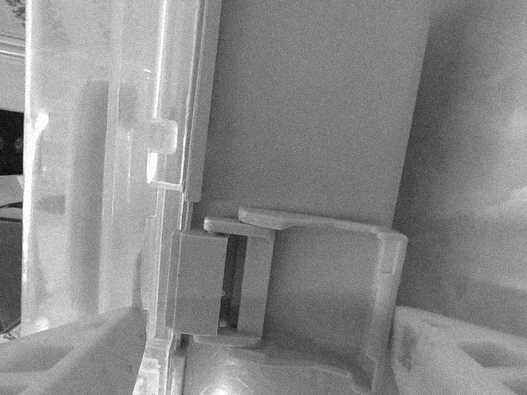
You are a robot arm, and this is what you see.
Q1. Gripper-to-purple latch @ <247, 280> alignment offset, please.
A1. left by 0.5 centimetres and up by 1.7 centimetres

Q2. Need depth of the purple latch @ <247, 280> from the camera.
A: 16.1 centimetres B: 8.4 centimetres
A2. B: 8.4 centimetres

